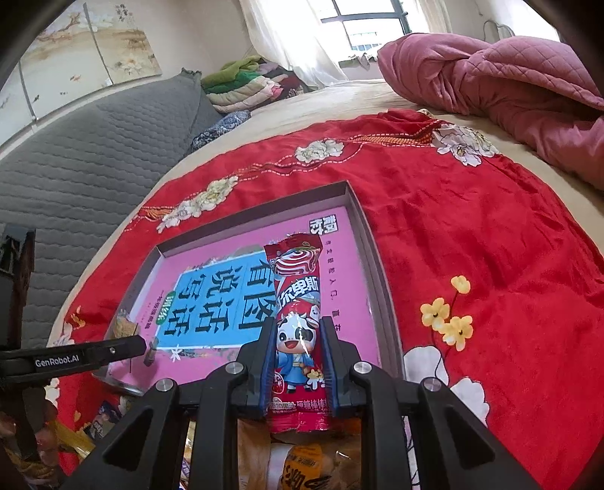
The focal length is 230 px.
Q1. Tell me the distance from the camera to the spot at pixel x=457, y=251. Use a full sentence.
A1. The z-distance from the camera to the spot at pixel x=457, y=251 is 16.3 centimetres.

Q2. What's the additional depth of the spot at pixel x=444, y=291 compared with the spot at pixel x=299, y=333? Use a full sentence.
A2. Subtracting the depth of the spot at pixel x=299, y=333 from that of the spot at pixel x=444, y=291 gives 3.8 centimetres.

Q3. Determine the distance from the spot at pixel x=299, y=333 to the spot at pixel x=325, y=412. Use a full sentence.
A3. The 3D distance between the spot at pixel x=299, y=333 and the spot at pixel x=325, y=412 comes to 4.0 centimetres.

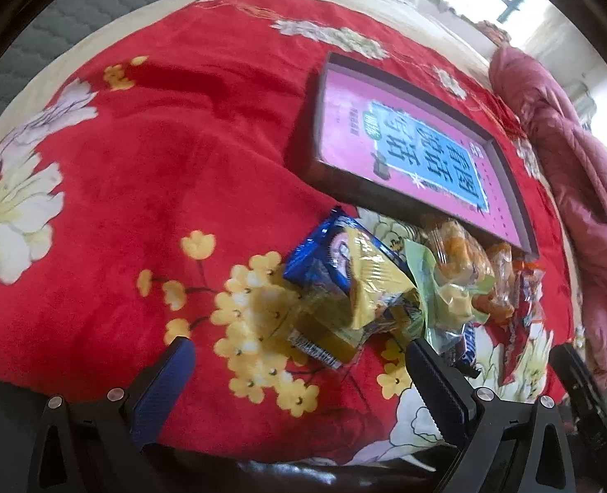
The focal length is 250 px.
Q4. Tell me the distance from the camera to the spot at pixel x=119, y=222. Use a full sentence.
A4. The z-distance from the camera to the spot at pixel x=119, y=222 is 13.2 centimetres.

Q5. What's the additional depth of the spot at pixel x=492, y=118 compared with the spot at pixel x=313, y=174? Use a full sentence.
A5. Subtracting the depth of the spot at pixel x=313, y=174 from that of the spot at pixel x=492, y=118 gives 23.3 centimetres.

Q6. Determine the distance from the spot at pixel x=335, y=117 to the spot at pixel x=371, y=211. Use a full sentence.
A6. The 3D distance between the spot at pixel x=335, y=117 and the spot at pixel x=371, y=211 comes to 11.4 centimetres.

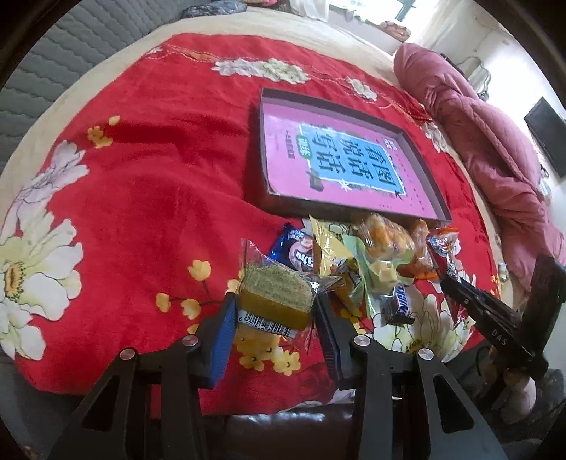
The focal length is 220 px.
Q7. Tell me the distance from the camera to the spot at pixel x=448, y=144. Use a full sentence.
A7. The z-distance from the camera to the spot at pixel x=448, y=144 is 55.1 centimetres.

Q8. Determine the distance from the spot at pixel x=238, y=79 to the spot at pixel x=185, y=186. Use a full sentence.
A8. The 3D distance between the spot at pixel x=238, y=79 and the spot at pixel x=185, y=186 comes to 27.8 centimetres.

